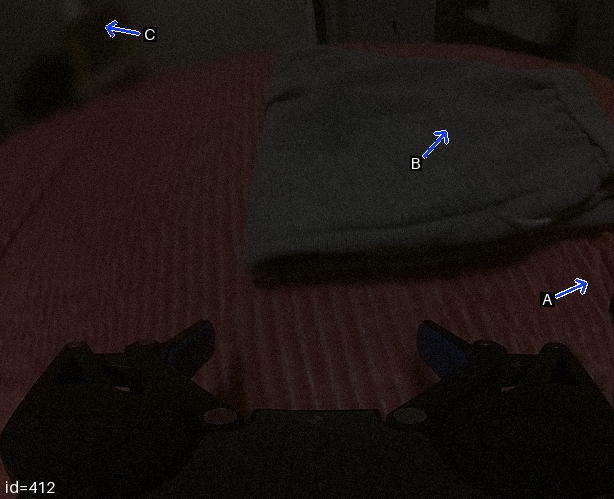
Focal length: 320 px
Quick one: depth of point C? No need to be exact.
128 cm
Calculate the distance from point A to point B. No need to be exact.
18 cm
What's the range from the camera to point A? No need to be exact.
19 cm
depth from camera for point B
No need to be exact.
24 cm
